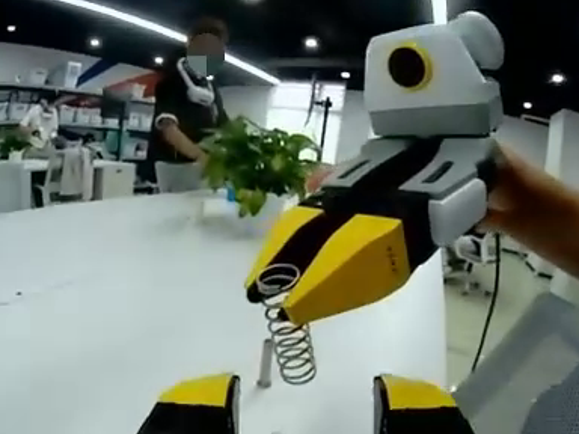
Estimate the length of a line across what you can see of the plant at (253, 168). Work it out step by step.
Physical size: about 23.7 cm
Edges: (240, 215), (265, 130)
Size in the image = sqrt((265 - 240)^2 + (215 - 130)^2) = 89 px
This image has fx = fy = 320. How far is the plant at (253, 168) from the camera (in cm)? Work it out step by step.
Distance from the camera = focal length * physical size / size in the image = 320 * 23.7 / 89 = 85.2 cm
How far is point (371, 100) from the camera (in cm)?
17.9
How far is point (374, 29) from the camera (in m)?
3.465
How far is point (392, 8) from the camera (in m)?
2.865
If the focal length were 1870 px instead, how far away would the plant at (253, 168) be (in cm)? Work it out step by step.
Distance from the camera = focal length * physical size / size in the image = 1870 * 23.7 / 89 = 498.0 cm
